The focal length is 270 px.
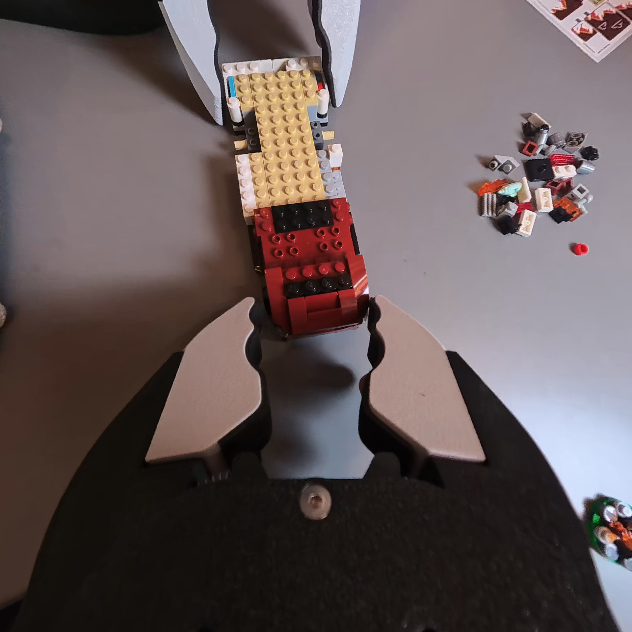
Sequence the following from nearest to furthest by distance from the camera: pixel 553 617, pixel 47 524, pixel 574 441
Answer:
1. pixel 553 617
2. pixel 47 524
3. pixel 574 441

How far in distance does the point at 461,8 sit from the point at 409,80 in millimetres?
87

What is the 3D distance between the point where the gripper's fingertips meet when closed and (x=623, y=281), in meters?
0.210

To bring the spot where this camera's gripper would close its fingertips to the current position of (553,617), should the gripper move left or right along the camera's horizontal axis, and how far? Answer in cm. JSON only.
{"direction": "right", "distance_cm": 3.4}

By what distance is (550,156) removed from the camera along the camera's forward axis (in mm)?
193

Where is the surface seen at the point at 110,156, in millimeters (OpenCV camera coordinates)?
(-134, -104, 172)

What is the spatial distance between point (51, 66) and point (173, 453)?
0.277 m

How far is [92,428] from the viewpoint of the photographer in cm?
14.3

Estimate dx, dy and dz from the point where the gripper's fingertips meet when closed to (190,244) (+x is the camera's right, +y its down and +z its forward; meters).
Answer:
(-0.078, -0.037, 0.021)

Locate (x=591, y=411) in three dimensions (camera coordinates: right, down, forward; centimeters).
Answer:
(16.7, 5.8, 16.1)

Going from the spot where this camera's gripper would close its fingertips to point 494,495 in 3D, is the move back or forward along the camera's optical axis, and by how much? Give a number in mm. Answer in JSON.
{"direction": "back", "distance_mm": 90}

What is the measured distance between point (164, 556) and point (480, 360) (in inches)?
6.85

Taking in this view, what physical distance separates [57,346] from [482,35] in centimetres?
37.1

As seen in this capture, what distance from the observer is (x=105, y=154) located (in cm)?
17.2

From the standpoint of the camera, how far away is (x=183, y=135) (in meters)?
0.178

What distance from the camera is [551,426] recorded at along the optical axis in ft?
0.517

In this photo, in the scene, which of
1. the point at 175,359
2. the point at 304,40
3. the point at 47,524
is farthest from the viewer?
the point at 304,40

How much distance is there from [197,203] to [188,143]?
0.045 metres

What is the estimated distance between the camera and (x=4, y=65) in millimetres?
179

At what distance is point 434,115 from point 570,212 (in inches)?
4.58

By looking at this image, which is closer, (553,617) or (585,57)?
(553,617)

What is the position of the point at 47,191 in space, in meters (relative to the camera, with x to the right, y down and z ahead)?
(-0.168, -0.078, 0.166)

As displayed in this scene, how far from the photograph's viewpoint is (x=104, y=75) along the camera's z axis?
183mm

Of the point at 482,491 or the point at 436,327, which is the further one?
the point at 436,327

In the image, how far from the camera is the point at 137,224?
16.6 centimetres

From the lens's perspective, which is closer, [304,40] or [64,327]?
[64,327]

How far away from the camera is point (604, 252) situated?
18.1cm
